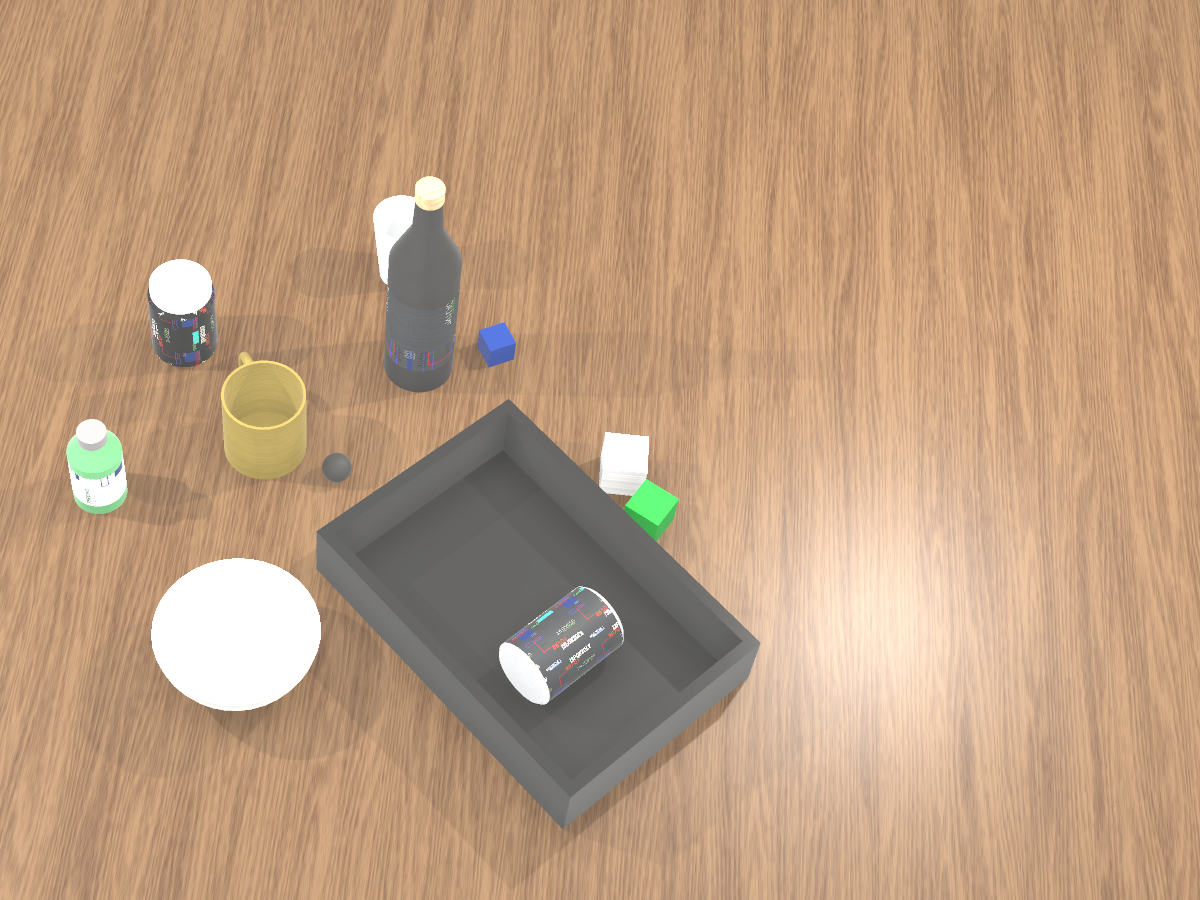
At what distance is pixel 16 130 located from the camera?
2517 millimetres

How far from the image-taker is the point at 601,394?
2402mm

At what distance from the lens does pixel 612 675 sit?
2206 millimetres

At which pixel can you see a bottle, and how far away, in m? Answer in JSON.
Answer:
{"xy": [96, 468], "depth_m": 2.181}

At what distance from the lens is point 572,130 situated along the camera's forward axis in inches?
102.84

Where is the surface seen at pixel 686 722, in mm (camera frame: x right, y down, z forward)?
(87, 274, 2170)

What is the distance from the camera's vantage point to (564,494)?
90.05 inches

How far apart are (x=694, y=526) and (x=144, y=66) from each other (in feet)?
2.91

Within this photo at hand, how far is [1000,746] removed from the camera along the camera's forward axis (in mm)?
2214

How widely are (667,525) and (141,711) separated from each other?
1.907 ft

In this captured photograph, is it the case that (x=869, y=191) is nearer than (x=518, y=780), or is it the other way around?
(x=518, y=780)

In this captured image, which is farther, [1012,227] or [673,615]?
[1012,227]

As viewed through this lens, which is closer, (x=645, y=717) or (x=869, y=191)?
(x=645, y=717)

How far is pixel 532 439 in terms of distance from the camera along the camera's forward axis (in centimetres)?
227.3

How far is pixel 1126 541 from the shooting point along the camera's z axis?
237.1 cm

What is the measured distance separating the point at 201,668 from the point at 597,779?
0.42 meters

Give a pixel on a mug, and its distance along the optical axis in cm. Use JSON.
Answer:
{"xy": [264, 418], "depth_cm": 233.0}

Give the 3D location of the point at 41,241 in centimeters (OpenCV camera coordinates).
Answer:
(-62.9, -23.5, 243.3)

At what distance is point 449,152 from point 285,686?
74.4 cm
